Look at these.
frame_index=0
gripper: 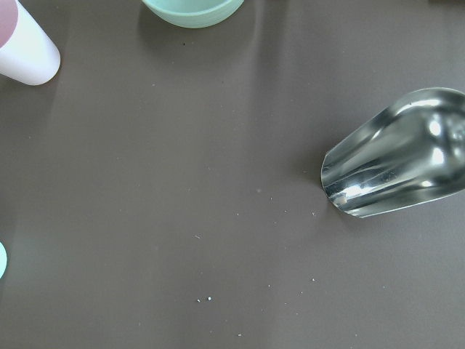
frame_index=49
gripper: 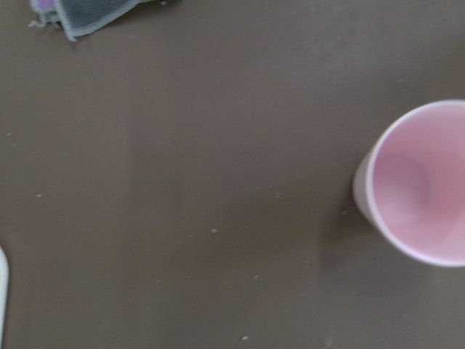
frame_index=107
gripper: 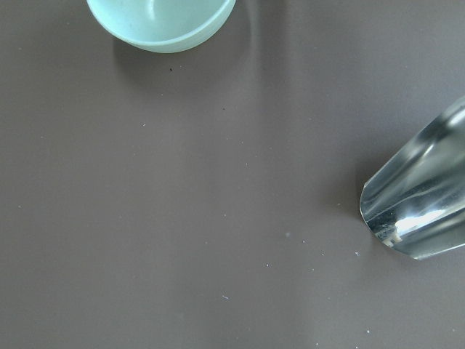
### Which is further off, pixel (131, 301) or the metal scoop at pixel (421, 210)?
pixel (131, 301)

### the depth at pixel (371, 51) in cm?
29.2 centimetres

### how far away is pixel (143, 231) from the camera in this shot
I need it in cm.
31.5 centimetres

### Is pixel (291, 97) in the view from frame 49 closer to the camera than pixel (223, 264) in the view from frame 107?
yes

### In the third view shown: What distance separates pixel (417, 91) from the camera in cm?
28.3 centimetres

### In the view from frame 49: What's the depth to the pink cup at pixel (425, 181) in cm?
23.6 centimetres

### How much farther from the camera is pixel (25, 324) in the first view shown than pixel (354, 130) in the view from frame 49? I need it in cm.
9.9 centimetres

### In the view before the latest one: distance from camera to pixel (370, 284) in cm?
23.9 centimetres

